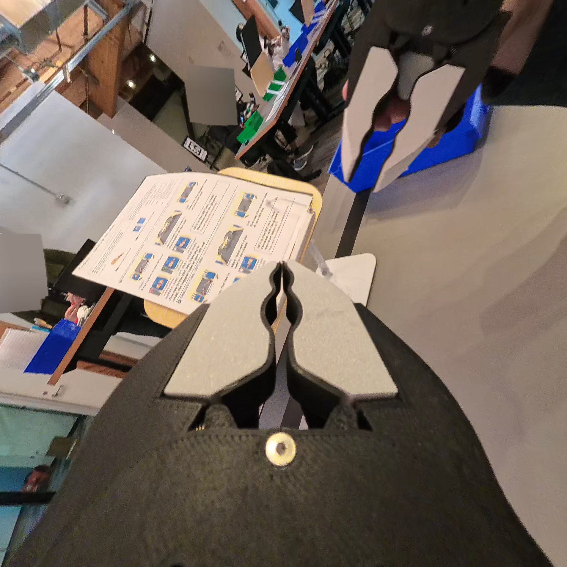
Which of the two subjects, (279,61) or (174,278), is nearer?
(174,278)

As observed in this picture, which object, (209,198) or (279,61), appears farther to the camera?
(279,61)

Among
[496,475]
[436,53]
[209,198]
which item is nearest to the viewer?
[436,53]

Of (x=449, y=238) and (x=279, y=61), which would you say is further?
(x=279, y=61)

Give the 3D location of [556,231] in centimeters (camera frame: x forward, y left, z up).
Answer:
(30.4, -34.5, 6.5)

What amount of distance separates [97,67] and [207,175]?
7.10 metres

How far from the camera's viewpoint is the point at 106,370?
7.035 ft

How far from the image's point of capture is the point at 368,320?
86 millimetres

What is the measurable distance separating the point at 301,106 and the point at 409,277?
377.0cm

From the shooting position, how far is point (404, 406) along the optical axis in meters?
0.06

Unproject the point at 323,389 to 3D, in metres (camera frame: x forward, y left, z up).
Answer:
(0.065, -0.011, -0.029)

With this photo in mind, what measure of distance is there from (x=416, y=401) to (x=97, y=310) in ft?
5.10

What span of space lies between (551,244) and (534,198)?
82 millimetres

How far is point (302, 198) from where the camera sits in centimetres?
45.3

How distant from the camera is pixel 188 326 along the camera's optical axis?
8.4 centimetres

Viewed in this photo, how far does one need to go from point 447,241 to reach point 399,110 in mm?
260

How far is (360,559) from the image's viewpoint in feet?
0.12

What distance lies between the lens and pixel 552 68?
0.20 meters

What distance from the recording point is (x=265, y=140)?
92.39 inches

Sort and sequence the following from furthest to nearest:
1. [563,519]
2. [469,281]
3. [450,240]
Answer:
[450,240]
[469,281]
[563,519]

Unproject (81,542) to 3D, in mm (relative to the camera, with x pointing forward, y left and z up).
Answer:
(38, 32, -41)

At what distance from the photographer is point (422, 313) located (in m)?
0.38

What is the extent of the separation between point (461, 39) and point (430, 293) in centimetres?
30.9
